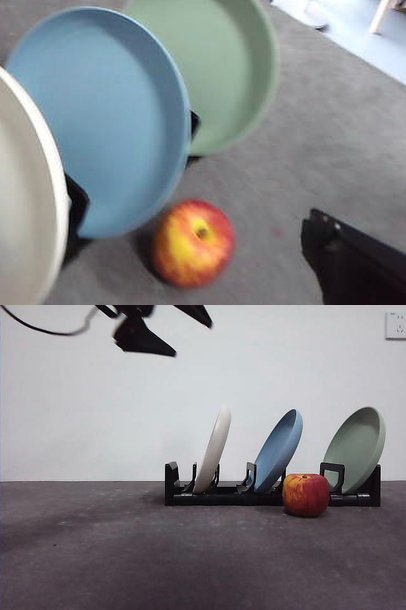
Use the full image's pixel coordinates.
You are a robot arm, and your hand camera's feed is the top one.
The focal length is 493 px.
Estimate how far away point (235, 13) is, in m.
0.528
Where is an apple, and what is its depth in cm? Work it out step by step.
Position in the image: (194, 243)
Opposite edges: (172, 284), (212, 204)
Apparent size = √((212 - 172)² + (284 - 204)²) = 89 px
Real size ≈ 8.0 cm
Depth = focal length × real size / apparent size = 493 × 8.0 / 89 = 44.3 cm
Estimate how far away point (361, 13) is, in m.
3.120
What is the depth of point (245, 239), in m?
0.527
